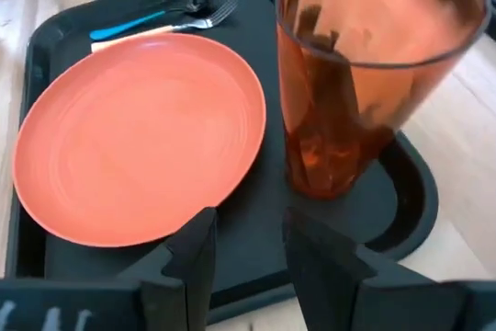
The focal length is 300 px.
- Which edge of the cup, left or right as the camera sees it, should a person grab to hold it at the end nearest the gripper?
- left
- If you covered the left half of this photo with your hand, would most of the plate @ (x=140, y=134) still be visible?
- no
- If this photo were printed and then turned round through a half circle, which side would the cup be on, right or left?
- left
